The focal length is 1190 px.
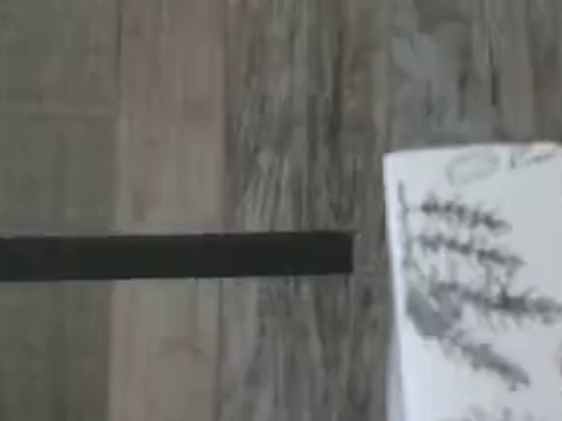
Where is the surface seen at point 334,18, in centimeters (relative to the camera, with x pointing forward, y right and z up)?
(52.4, 2.3, 8.3)

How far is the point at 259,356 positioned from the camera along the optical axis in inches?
19.80

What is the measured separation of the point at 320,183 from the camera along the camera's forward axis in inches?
20.19

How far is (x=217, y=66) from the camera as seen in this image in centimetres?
52.5

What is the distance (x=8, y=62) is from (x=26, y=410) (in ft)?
0.489

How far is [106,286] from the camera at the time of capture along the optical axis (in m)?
0.513

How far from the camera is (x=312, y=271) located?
507 millimetres

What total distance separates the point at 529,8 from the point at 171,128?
0.163 metres

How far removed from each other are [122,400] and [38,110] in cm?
13.0

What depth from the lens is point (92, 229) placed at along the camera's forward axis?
1.697 feet

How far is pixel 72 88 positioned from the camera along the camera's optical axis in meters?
0.528

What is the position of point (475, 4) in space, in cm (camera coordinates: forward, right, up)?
(52.1, 8.5, 8.9)

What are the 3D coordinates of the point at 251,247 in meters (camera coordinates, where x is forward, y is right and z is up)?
(0.511, -0.013, -0.016)

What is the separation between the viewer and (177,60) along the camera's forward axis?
20.74 inches

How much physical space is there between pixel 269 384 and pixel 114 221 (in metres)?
0.096

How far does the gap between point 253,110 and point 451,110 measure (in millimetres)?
86

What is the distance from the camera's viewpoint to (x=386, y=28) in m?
0.522

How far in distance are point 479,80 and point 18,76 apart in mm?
199
